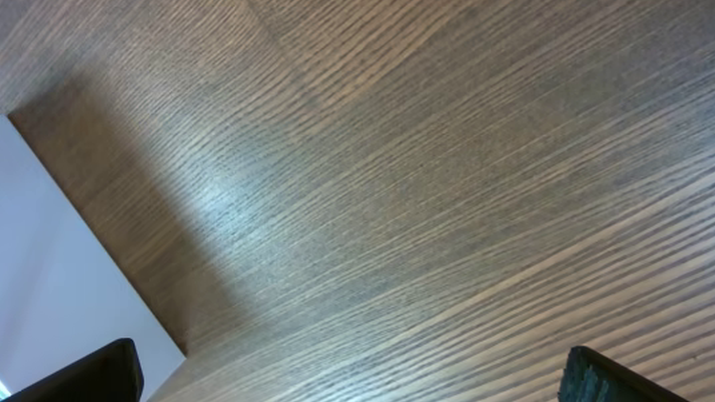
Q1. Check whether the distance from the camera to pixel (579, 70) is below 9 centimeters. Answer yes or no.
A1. No.

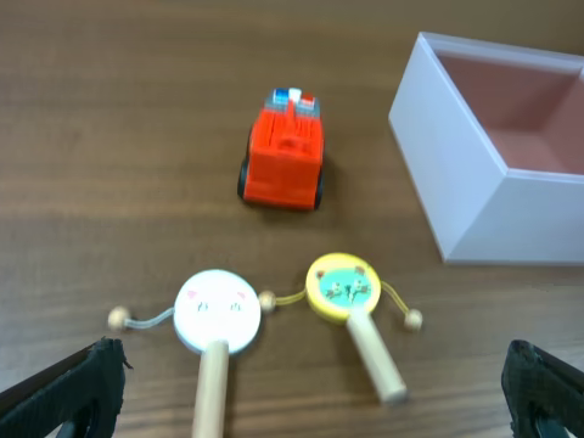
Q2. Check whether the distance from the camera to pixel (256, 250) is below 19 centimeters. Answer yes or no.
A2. No.

